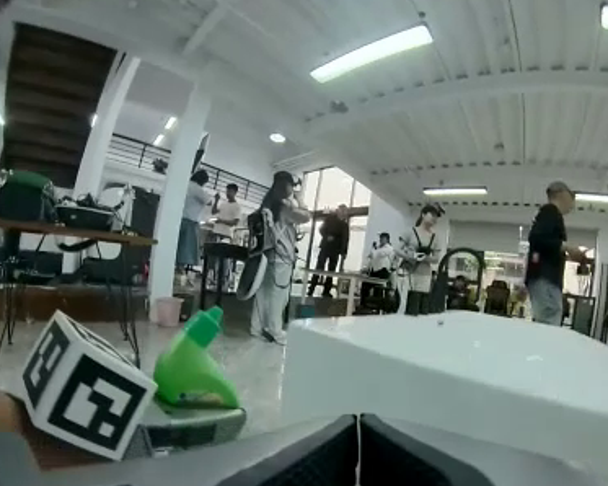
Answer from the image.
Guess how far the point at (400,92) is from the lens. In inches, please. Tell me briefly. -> Measured from the camera, the point at (400,92) is 109.9 inches away.
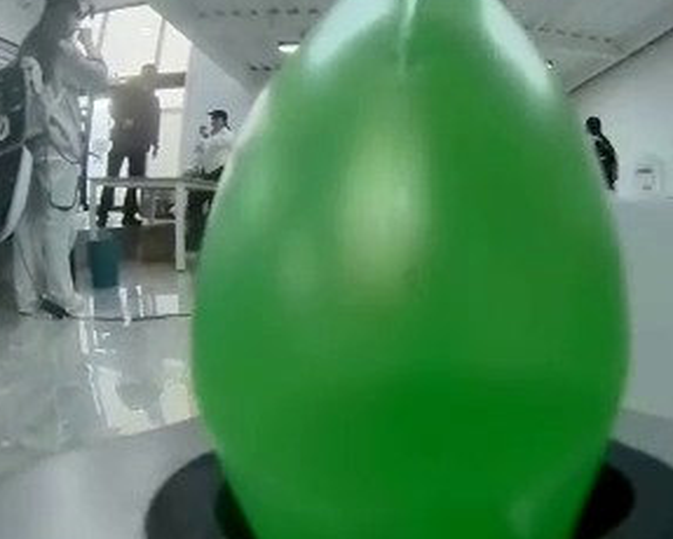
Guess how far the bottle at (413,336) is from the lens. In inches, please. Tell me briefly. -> Measured from the camera, the bottle at (413,336) is 2.9 inches away.
